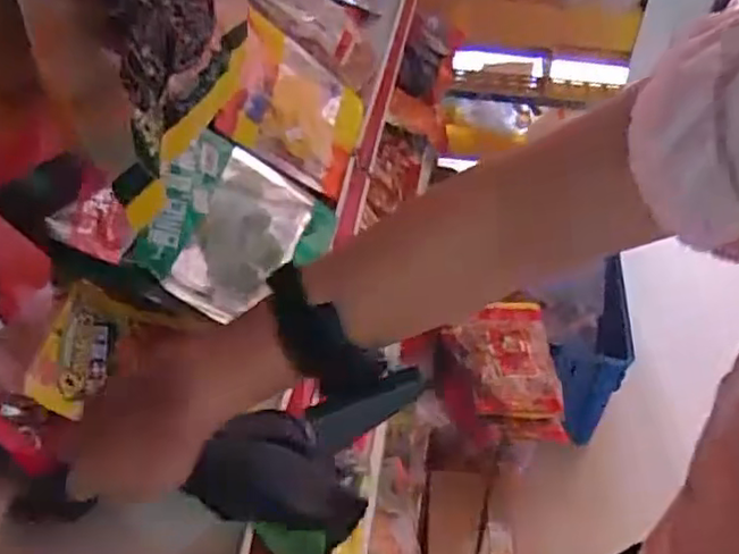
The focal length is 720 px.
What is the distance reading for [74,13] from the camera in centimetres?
25.0

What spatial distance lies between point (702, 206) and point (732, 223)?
0.013m

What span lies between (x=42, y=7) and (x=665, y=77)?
0.750 ft

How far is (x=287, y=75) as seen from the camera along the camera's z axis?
76.5cm

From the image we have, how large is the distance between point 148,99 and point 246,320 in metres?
0.164

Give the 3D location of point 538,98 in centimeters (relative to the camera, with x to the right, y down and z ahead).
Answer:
(40.5, -42.7, 170.7)

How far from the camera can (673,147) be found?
0.902ft

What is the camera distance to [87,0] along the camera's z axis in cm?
24.9

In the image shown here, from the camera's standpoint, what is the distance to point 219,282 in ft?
2.022

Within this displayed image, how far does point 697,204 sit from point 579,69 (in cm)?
161.4

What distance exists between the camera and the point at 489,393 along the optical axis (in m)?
1.233

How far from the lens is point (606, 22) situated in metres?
1.648

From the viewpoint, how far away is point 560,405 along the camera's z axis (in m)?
1.262

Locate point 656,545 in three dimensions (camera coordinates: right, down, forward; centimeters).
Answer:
(14.3, 13.3, 35.7)

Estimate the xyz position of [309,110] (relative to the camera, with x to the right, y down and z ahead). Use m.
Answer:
(-0.063, -0.177, 0.770)

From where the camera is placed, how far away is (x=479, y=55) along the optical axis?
184.8cm

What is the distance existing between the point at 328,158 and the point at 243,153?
0.115m
